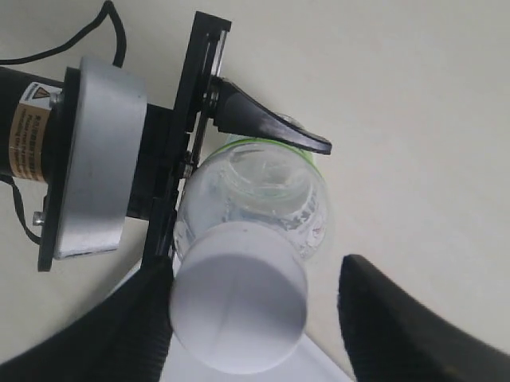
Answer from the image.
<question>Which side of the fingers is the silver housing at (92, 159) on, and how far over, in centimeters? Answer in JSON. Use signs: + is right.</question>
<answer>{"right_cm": -5.4}</answer>
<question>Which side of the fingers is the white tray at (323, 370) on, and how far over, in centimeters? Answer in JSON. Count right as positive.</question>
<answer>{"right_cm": 5.2}</answer>
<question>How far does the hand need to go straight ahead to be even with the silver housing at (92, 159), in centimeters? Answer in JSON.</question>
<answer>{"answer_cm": 2.1}</answer>
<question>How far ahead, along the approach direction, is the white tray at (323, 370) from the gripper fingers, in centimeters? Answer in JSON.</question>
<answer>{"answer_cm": 12.8}</answer>
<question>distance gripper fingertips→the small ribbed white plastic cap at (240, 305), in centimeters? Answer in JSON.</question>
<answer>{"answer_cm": 2.8}</answer>
